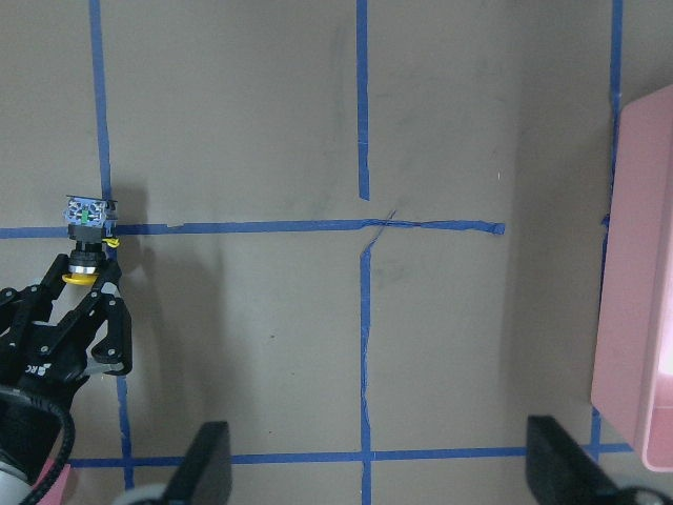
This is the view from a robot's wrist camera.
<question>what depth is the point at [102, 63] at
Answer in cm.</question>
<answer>44.4 cm</answer>
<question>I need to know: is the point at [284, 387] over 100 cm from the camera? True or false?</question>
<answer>false</answer>
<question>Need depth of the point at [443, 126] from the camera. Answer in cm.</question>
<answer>45.6 cm</answer>
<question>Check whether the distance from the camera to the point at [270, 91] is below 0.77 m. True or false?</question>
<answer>true</answer>
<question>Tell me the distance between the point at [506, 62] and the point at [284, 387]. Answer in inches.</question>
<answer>14.8 in</answer>
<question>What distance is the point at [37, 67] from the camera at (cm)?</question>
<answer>44.4 cm</answer>
